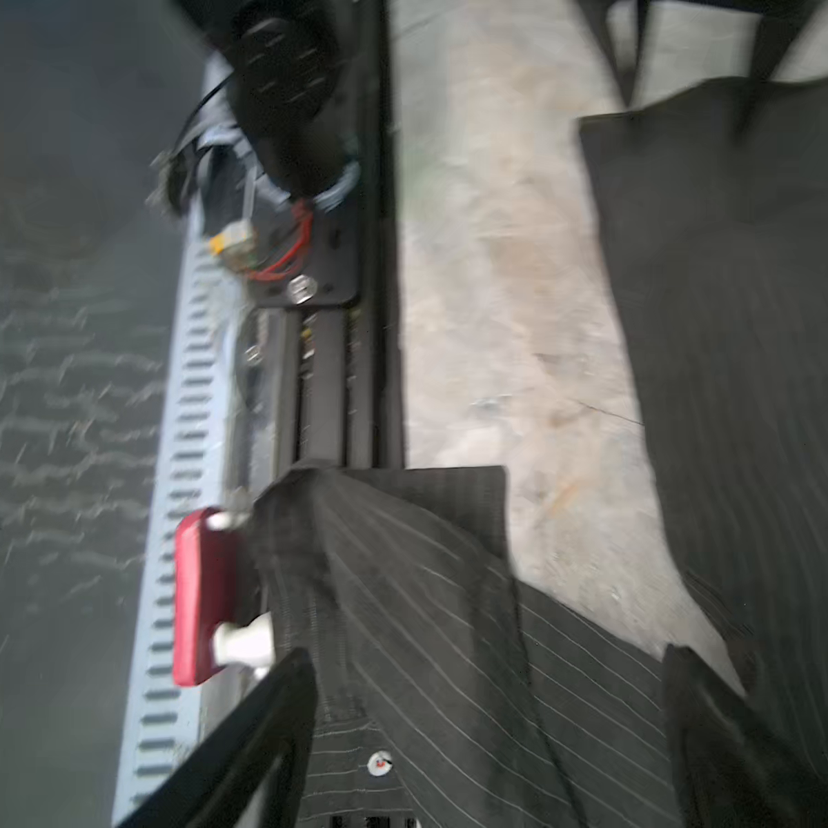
sideways move needed to align with the red-handled clamp at 199,595?
Answer:
left 13.2 centimetres
Along the tool's pointing axis, how far past the tip is the red-handled clamp at 199,595?
Answer:
9.7 centimetres
